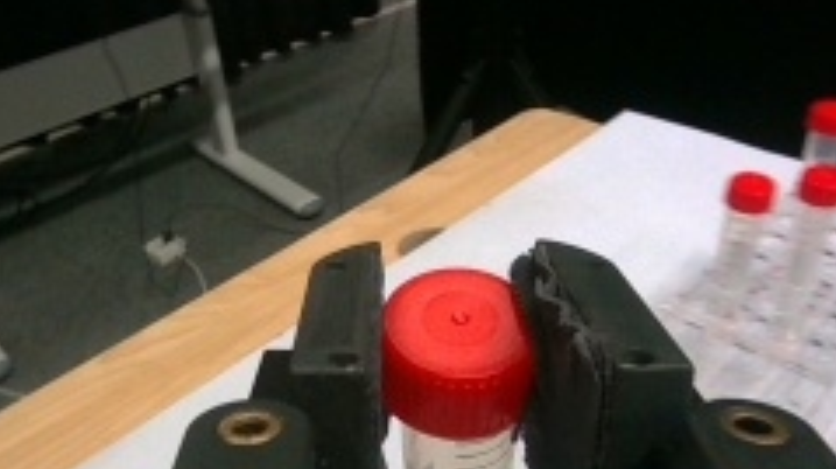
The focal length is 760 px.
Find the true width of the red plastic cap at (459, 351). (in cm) 1.6
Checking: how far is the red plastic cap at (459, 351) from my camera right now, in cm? 8.3
